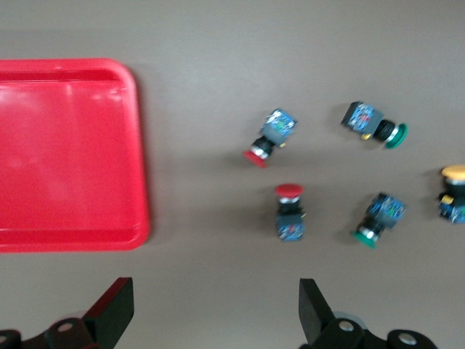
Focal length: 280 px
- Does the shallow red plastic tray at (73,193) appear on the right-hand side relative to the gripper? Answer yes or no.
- No
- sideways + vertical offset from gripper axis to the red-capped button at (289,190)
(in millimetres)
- 87mm right; 23mm up
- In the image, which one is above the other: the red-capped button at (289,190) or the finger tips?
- The red-capped button at (289,190)
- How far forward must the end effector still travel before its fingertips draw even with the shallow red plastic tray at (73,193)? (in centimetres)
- Approximately 25.7cm
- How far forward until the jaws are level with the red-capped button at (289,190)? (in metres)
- Approximately 0.237m
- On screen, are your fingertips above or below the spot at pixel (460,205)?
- Below
